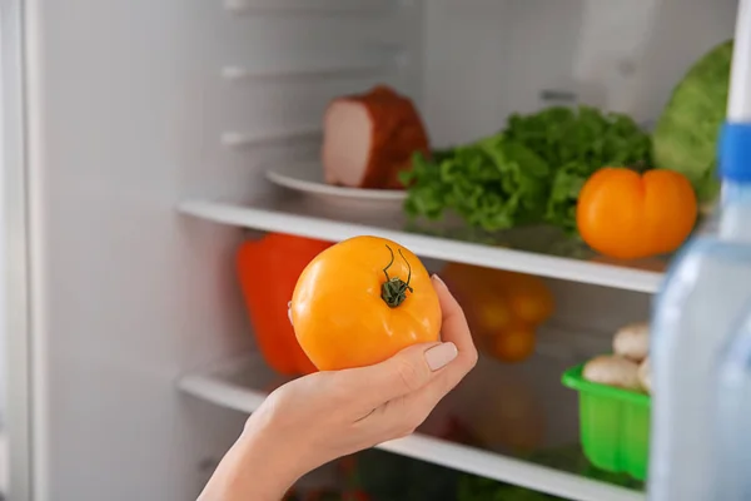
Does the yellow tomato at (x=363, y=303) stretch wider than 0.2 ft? yes
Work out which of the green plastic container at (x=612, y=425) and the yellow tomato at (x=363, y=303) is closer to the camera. yellow tomato
